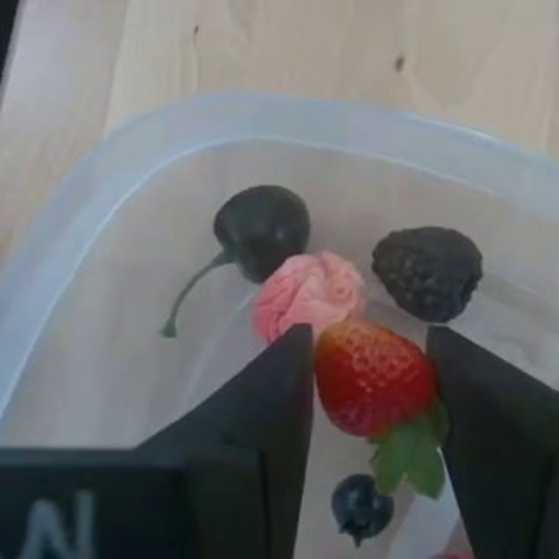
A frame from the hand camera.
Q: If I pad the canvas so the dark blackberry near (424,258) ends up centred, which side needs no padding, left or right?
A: Left
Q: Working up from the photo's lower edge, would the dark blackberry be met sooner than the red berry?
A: No
